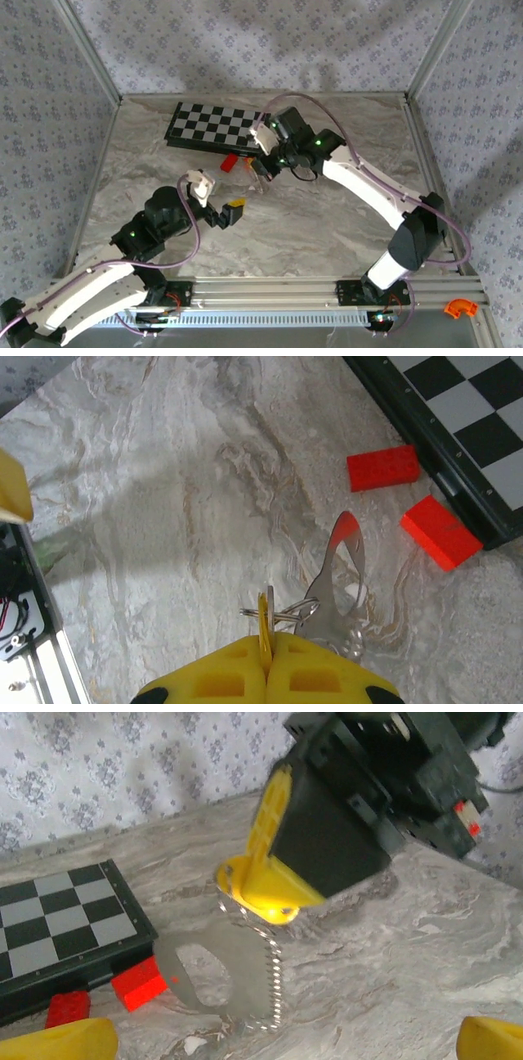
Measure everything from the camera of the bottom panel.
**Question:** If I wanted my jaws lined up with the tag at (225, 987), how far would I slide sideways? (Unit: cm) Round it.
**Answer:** 7 centimeters left

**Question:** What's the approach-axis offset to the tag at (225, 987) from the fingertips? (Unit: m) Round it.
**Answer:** approx. 0.24 meters

